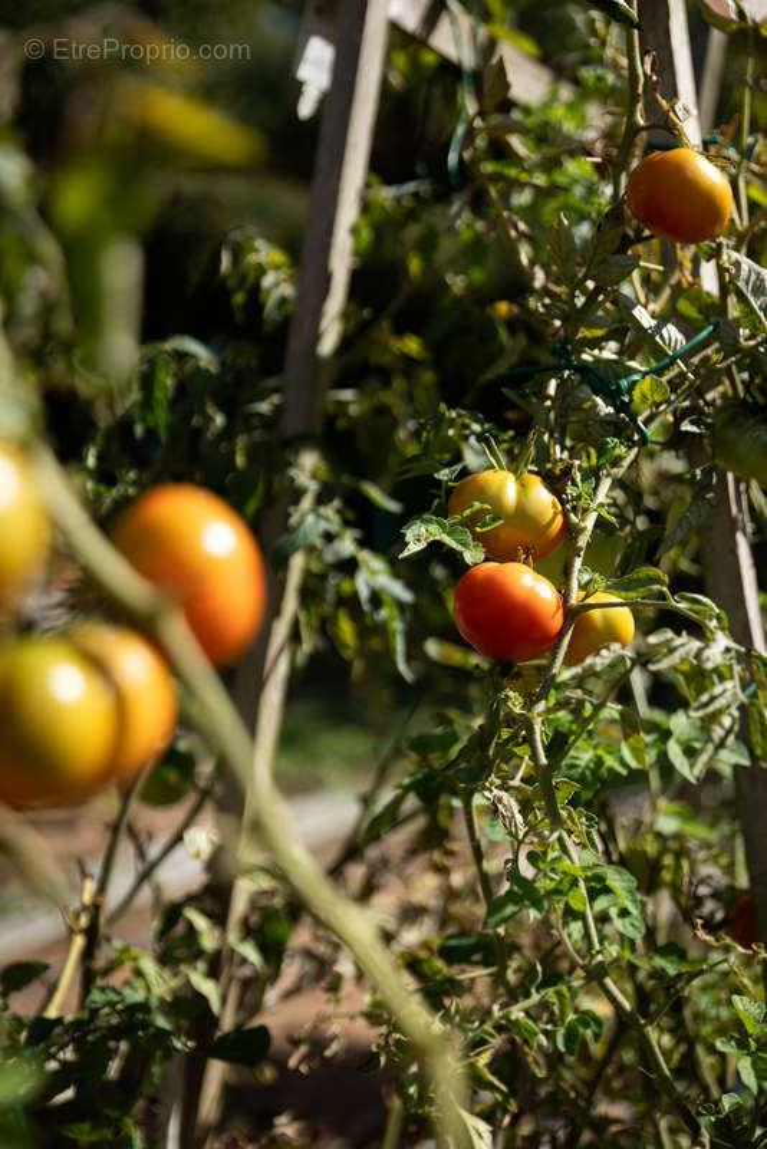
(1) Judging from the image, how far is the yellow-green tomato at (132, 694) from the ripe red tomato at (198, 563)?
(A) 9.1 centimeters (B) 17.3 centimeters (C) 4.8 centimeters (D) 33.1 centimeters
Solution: C
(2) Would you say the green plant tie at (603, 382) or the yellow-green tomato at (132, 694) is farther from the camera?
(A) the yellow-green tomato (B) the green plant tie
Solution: B
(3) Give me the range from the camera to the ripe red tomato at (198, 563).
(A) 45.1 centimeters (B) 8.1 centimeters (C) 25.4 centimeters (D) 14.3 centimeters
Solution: A
